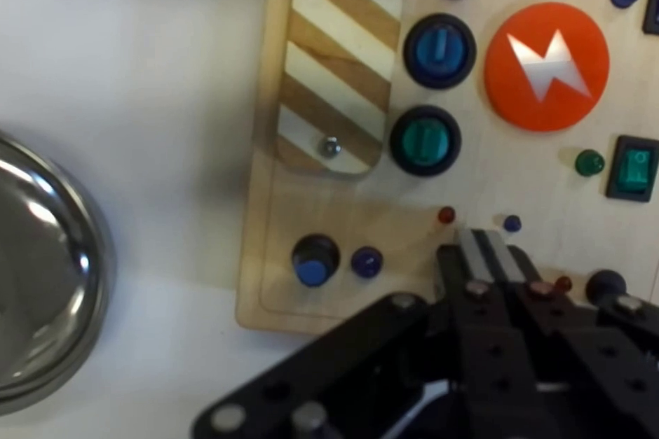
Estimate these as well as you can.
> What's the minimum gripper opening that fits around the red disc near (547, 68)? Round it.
4cm
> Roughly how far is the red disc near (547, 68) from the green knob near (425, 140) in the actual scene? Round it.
4cm
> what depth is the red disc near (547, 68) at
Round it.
16cm
